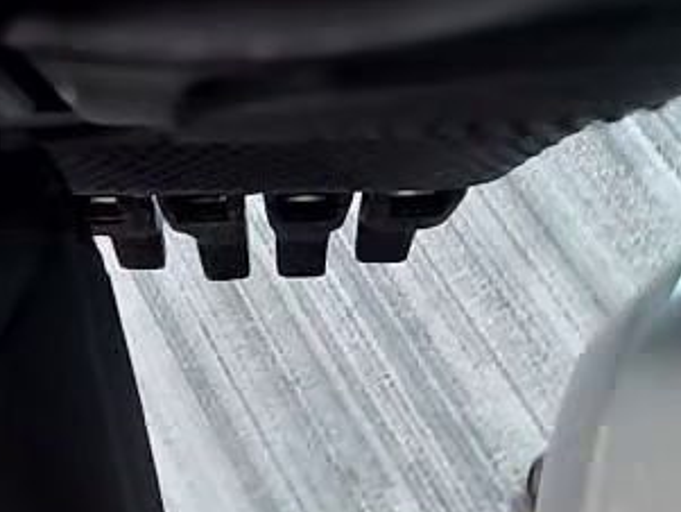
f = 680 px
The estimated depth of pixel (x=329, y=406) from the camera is 60.7 cm.
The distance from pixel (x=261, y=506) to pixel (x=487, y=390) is 22.3 cm.
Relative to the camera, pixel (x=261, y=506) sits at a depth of 59.4 cm.
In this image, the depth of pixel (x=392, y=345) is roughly 61.0 cm.
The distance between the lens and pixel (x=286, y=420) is 61.1 cm.
